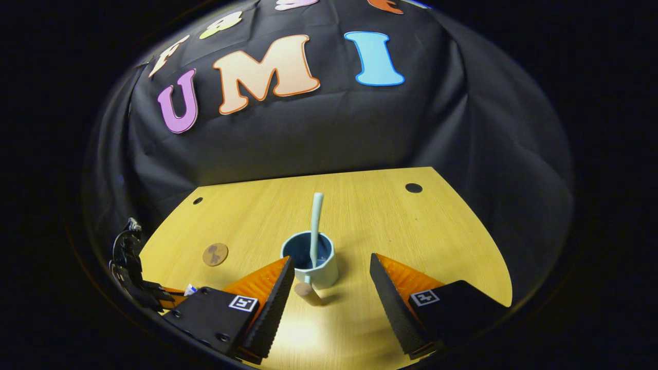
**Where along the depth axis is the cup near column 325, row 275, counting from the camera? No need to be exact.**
~21 cm

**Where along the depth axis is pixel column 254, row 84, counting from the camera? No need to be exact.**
~41 cm

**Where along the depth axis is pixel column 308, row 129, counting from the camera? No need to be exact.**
~53 cm

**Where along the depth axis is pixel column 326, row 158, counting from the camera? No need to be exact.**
~60 cm

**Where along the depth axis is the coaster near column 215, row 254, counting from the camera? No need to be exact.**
~32 cm

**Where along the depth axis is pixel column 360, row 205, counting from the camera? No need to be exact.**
~45 cm

